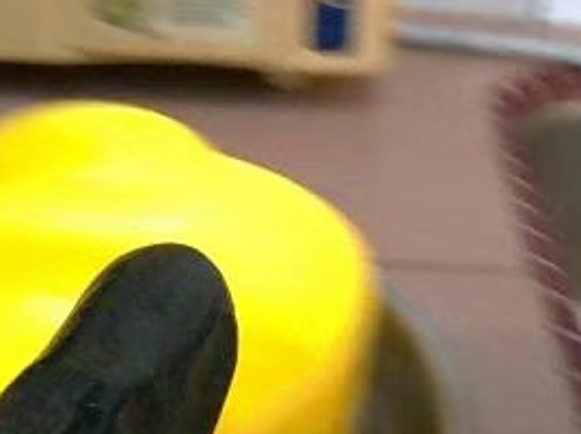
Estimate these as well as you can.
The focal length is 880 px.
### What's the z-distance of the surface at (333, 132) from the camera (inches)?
About 13.8 inches.

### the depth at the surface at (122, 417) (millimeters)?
Maybe 72 millimeters.

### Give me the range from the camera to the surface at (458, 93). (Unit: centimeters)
It's 39.6 centimeters away.

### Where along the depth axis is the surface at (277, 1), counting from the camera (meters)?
Approximately 0.330 meters.

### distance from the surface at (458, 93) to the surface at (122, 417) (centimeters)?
roughly 34.4 centimeters

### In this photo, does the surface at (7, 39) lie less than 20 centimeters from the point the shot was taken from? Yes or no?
no

